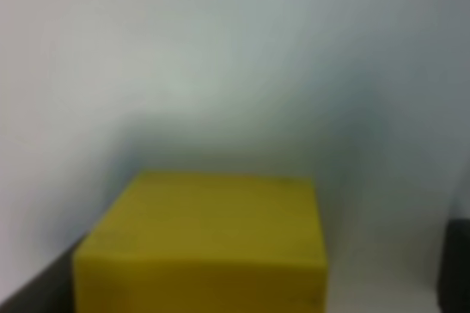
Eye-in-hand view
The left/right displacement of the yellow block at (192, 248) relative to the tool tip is 0.014 m to the left.
